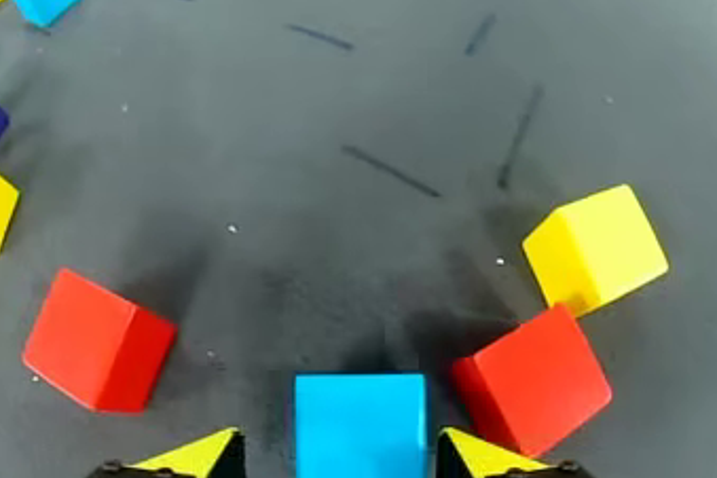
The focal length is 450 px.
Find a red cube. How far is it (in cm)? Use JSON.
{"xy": [96, 343], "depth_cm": 9.9}
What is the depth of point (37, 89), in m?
0.161
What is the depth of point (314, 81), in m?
0.161
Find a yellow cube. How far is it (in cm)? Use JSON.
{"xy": [593, 248], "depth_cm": 11.0}
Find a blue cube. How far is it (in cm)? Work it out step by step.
Position in the image: (358, 421)
Endpoints: (297, 439), (424, 439)
Size in the image = 424 - 297 = 127 px
Physical size ≈ 2.8 cm
Depth = focal length * physical size / size in the image = 450 * 2.8 / 127 = 9.9 cm
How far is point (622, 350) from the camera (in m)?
0.133
